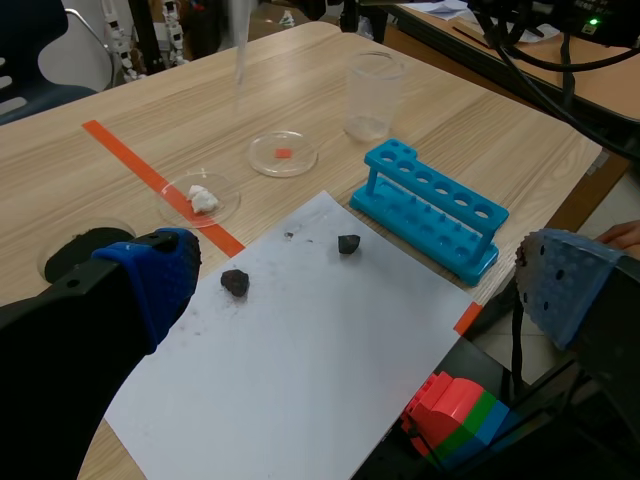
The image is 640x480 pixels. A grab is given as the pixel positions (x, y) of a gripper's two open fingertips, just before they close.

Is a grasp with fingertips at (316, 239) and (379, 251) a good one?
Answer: Yes

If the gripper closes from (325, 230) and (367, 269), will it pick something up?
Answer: Yes

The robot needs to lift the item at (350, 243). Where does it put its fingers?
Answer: [[329, 245], [365, 253]]

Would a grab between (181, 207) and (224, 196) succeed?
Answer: Yes

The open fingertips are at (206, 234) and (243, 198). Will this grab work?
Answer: No

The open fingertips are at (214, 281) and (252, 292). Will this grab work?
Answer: Yes

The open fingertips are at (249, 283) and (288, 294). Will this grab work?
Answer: No

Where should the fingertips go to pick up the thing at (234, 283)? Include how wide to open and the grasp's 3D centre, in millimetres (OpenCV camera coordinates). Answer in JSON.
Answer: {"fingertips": [[224, 265], [247, 307]], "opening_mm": 54, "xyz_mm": [-83, 36, 371]}

